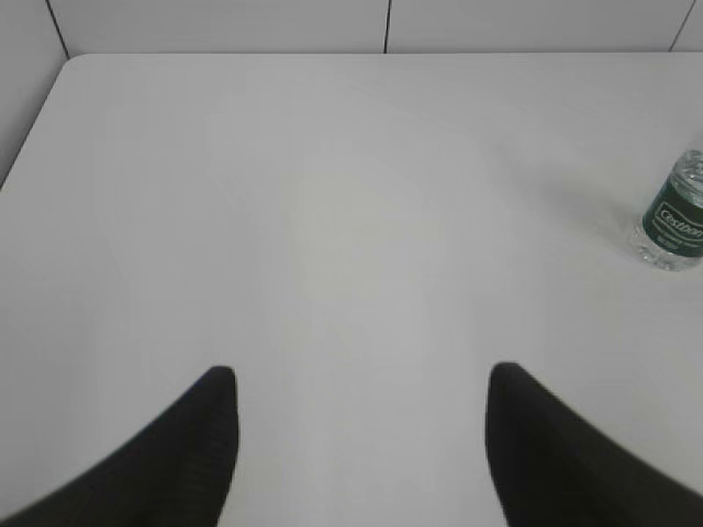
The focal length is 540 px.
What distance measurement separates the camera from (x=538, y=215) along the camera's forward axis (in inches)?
19.27

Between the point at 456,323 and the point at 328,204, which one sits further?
the point at 328,204

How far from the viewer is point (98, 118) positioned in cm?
56.2

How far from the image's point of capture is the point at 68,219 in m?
0.46

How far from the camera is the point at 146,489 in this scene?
0.244 feet

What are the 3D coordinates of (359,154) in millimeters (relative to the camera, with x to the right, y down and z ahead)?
(8, -91, 540)

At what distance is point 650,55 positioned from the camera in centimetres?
70.3

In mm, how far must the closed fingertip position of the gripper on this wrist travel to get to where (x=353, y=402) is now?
249

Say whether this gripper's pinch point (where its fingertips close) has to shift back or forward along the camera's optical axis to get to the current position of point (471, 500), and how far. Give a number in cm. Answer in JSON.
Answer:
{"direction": "forward", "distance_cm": 20.1}

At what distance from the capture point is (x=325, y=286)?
42.5cm

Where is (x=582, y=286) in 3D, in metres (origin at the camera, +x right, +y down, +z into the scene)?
(0.185, 0.032, 0.436)

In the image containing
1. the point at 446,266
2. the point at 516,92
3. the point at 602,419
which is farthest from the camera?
the point at 516,92

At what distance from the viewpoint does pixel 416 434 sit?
13.65 inches

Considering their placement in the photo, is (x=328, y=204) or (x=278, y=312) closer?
(x=278, y=312)

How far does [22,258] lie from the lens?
43.1cm

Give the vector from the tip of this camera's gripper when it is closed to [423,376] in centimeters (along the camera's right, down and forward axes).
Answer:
(4.7, 5.5, 25.5)

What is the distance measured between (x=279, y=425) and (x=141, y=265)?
0.586ft

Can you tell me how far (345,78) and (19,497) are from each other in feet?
1.66

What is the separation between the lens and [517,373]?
0.367ft

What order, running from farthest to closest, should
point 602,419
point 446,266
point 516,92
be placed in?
point 516,92, point 446,266, point 602,419

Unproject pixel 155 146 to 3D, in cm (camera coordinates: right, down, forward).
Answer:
(-19.3, -9.8, 53.5)

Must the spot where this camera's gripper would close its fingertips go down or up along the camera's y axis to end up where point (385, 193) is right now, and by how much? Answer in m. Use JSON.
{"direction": "up", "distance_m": 0.084}

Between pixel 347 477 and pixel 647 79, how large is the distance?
0.60 meters

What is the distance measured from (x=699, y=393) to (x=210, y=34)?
0.61 metres

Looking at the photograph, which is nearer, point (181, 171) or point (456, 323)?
point (456, 323)

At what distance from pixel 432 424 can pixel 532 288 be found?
14.7 centimetres

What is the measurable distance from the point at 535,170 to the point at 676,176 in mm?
136
